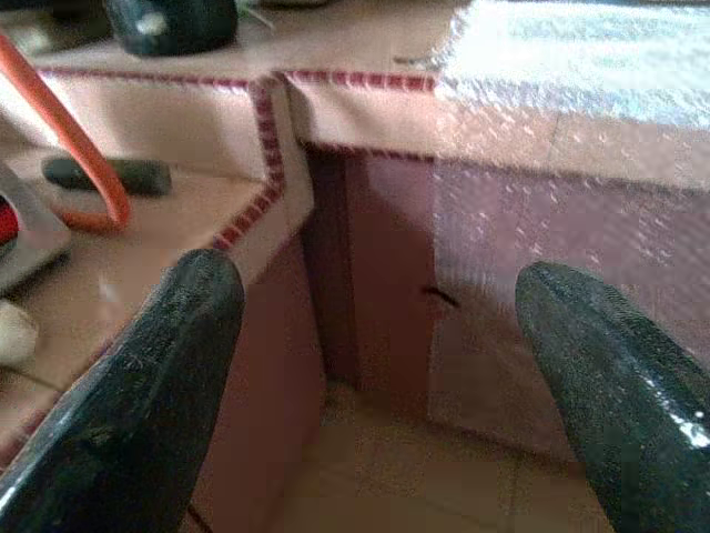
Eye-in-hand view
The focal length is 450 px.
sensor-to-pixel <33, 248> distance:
15.2 inches.
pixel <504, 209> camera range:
18.2 inches.
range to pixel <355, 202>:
23.5 inches.
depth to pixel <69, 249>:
17.1 inches.
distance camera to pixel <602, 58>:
15.1 inches.
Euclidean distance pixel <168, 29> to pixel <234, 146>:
6.3 inches.
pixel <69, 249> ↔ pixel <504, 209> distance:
17.1 inches.
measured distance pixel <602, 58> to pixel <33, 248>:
20.4 inches.
